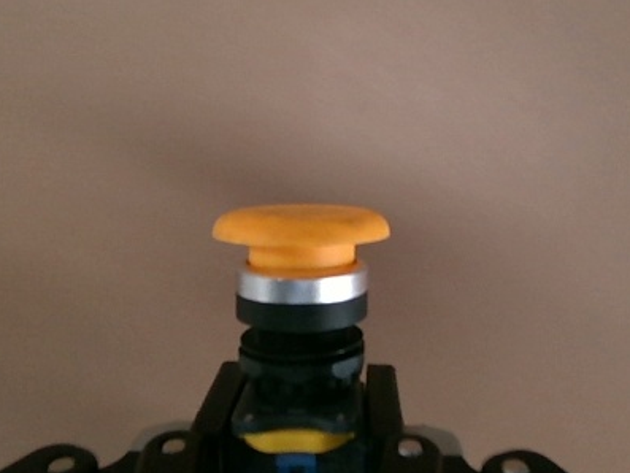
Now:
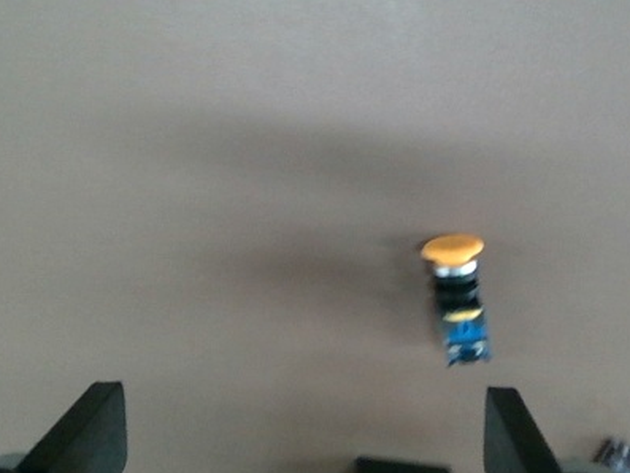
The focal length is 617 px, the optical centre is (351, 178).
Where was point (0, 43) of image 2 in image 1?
[301, 146]
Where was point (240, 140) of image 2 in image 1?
[489, 288]
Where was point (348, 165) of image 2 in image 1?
[580, 337]
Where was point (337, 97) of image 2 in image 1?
[589, 273]
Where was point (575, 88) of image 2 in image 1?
out of view
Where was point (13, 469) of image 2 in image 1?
on the gripper
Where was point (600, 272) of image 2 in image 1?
out of view
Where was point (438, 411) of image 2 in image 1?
out of view
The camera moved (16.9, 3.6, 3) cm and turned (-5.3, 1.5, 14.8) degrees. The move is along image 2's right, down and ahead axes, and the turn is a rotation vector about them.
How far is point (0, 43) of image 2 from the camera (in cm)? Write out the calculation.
Same point in image 1: (301, 146)
Lens distortion: small
With the camera's turn undone = (301, 146) rotated by (5.3, -1.5, -14.8) degrees = (270, 105)
Shift in x = 270 - 0 = 270 px
Pixels from centre = 270 - 351 = -81 px
Depth = (focal length * move right - pixels from centre * move ahead) / shift = (617 * 16.9 - (-81) * 3) / 270 = (10427.3 - (-243)) / 270 = 10670.3 / 270 = 39.5 cm
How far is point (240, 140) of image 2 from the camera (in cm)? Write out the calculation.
Same point in image 1: (489, 288)
Lens distortion: small
With the camera's turn undone = (489, 288) rotated by (5.3, -1.5, -14.8) degrees = (487, 194)
Shift in x = 487 - 240 = 247 px
Pixels from centre = 487 - 351 = 136 px
Depth = (focal length * move right - pixels from centre * move ahead) / shift = (617 * 16.9 - 136 * 3) / 247 = (10427.3 - 408) / 247 = 10019.3 / 247 = 40.6 cm
